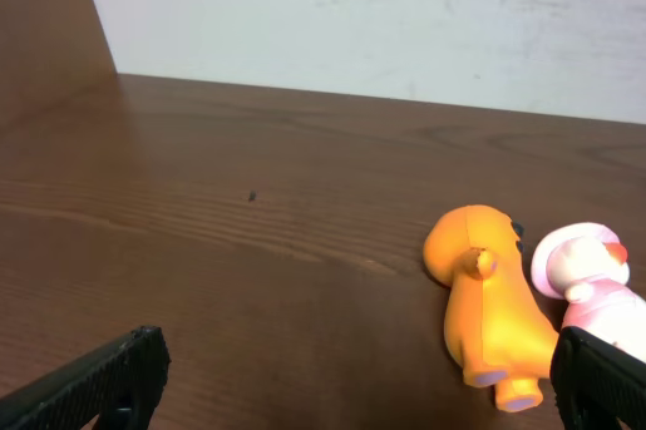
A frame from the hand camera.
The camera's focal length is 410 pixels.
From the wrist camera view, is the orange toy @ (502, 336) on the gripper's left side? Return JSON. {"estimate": false}
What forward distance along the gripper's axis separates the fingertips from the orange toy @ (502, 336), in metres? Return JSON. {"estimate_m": 0.098}
